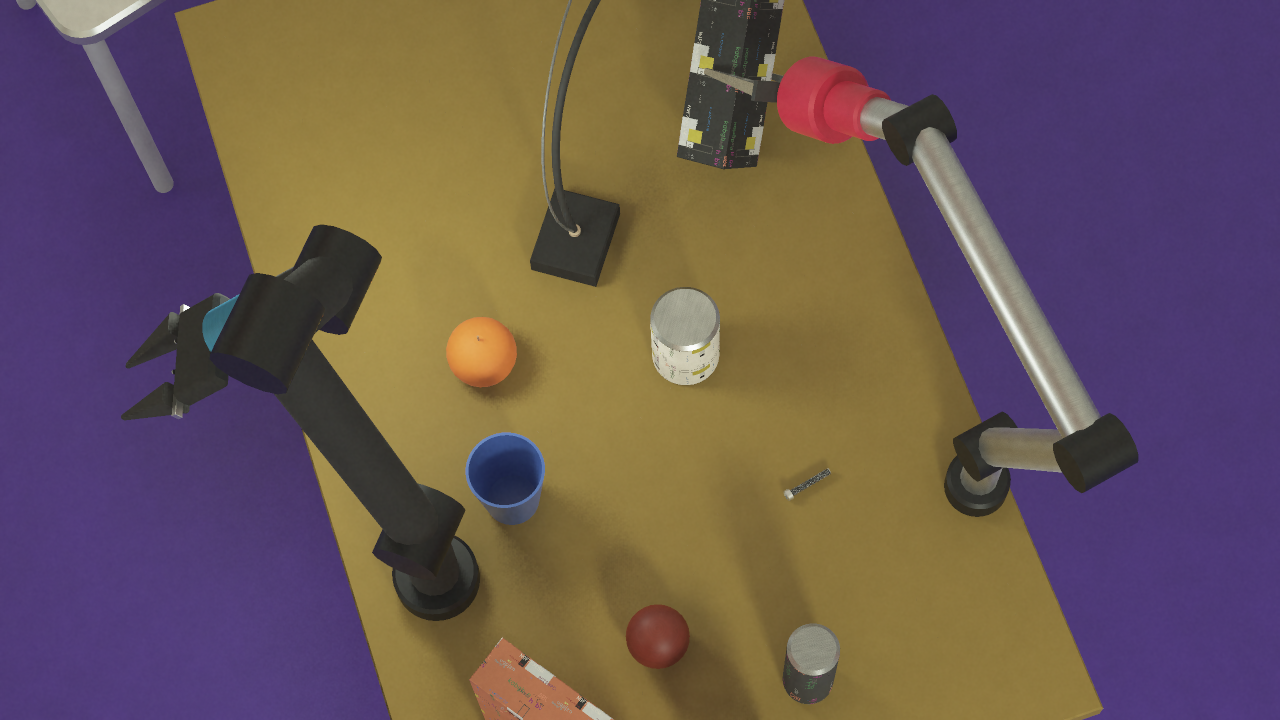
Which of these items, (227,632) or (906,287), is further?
(227,632)

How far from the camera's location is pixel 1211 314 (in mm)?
3187

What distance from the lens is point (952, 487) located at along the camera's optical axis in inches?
96.02

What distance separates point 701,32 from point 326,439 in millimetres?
754

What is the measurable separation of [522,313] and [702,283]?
20.4 cm

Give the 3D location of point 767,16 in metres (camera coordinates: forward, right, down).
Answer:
(2.518, 0.140, -0.377)

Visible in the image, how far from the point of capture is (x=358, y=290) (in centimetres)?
205.3

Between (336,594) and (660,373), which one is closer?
(660,373)

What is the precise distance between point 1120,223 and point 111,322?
4.681 feet

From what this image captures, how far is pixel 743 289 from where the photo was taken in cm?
256.6

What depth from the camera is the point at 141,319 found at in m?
3.225

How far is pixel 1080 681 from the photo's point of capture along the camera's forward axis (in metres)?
2.394

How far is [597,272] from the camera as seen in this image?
8.370 feet

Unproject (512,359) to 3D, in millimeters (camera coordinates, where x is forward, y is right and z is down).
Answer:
(2494, -138, -1)

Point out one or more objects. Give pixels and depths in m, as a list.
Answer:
- can [810, 663]: 2.271 m
- bolt [806, 484]: 2.470 m

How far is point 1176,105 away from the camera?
330.7 centimetres

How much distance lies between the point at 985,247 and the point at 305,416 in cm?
66.9

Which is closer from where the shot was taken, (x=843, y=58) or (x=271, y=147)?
(x=271, y=147)
